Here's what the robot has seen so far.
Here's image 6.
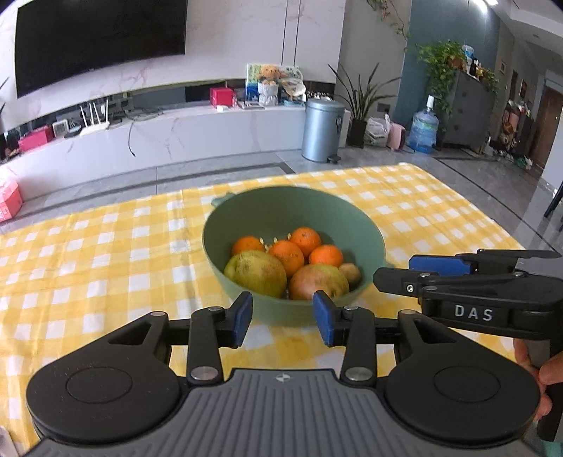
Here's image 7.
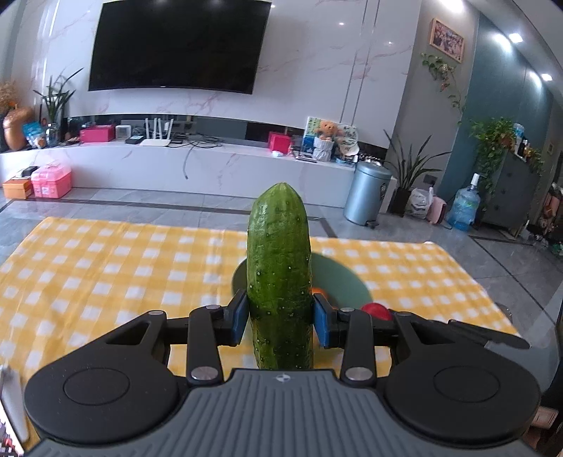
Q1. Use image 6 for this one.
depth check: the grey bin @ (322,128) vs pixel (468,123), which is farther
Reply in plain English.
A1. Pixel (468,123) is more distant.

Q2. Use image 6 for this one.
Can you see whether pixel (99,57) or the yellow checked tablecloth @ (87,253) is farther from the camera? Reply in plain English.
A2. That would be pixel (99,57).

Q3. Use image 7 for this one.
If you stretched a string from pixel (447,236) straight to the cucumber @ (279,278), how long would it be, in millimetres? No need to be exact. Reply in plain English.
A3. They're about 2331 mm apart.

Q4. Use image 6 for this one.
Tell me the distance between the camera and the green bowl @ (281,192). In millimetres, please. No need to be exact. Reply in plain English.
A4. Depth: 352 mm.

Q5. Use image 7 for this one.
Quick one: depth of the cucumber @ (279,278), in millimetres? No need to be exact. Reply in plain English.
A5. 120 mm, roughly.

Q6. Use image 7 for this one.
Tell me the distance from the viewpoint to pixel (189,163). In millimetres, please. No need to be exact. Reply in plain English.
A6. The camera is 1556 mm from pixel (189,163).

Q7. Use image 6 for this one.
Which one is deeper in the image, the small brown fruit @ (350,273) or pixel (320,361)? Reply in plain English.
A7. The small brown fruit @ (350,273) is the more distant one.

